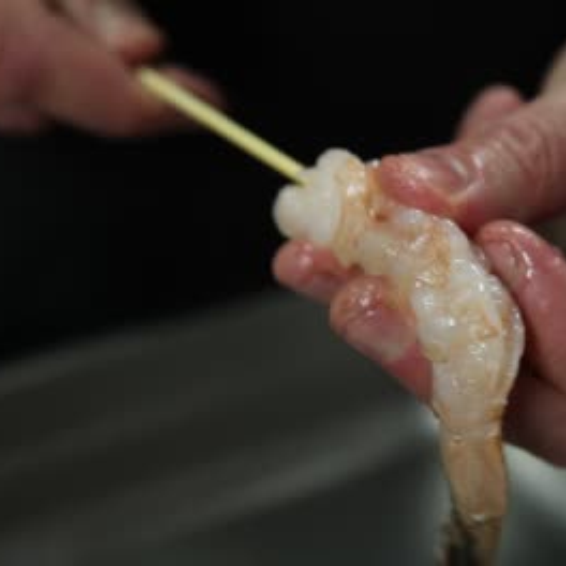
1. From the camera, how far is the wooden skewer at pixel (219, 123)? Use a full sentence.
Measured from the camera, the wooden skewer at pixel (219, 123) is 413 mm away.
